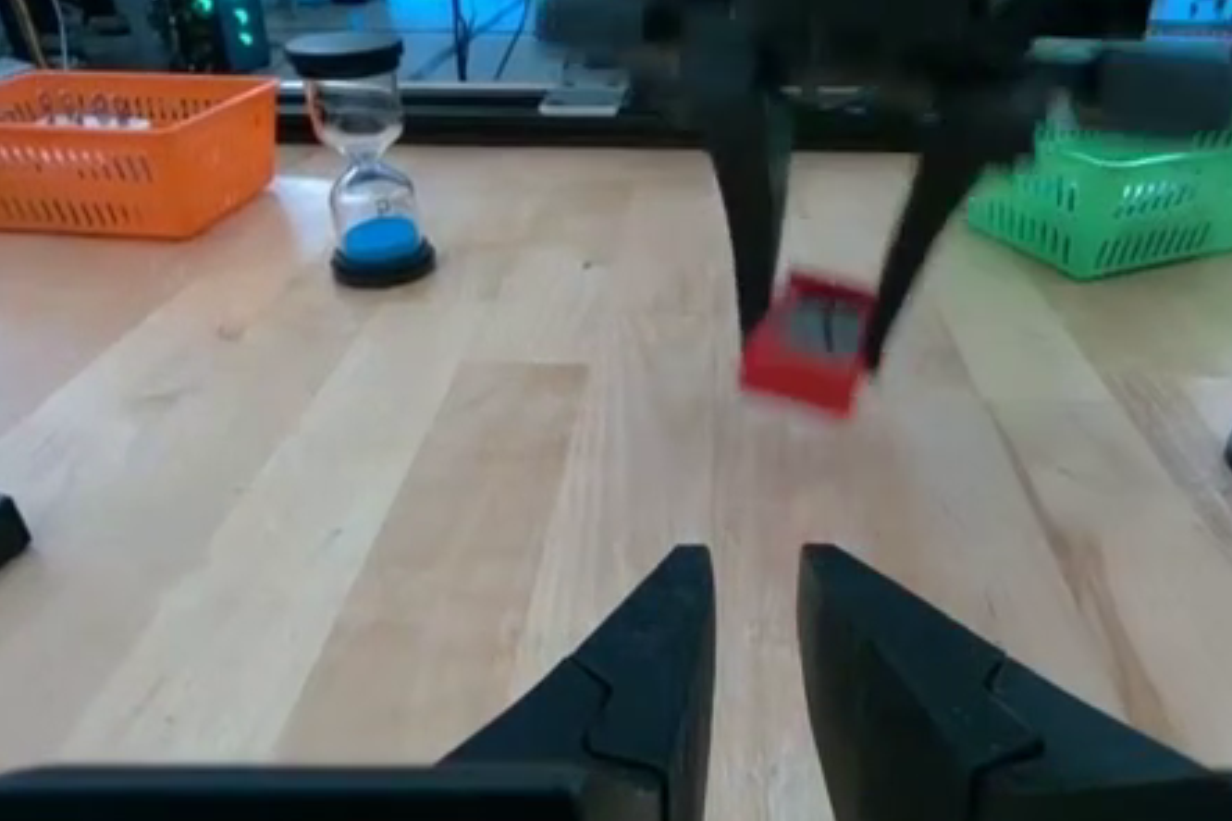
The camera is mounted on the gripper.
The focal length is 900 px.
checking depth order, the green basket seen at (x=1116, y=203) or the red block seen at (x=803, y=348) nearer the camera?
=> red block
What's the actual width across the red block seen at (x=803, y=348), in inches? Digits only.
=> 1.2
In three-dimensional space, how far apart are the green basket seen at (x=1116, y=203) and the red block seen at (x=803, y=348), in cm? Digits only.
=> 20.3
